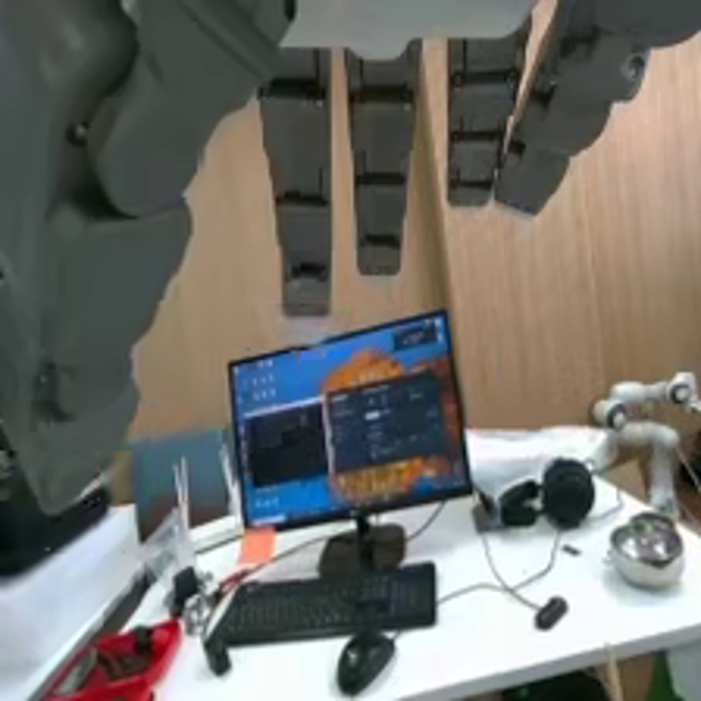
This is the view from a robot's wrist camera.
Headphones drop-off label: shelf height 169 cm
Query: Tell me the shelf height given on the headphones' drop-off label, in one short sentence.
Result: The label gives a shelf height of 169 cm.
Query: Distance of the monitor at (352,420) from the lens?
Result: The depth is 1.007 meters.
Query: Tell me if the spot at (220,655) is beyond 0.59 meters from the camera.
Result: yep
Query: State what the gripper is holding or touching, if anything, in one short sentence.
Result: The gripper isn't holding or touching anything.
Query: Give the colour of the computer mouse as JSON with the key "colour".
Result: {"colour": "black"}
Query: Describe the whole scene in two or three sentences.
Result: A dark grey robotic hand hangs over a white desk in front of a light wood-panelled wall. On the desk are a lit computer monitor, a keyboard, a mouse, headphones and a shiny silver round object, with a red container at the lower left. A small white robot arm stands at the right.
Query: How far does the monitor at (352,420) sit from the spot at (29,605)?
Result: ~0.743 meters
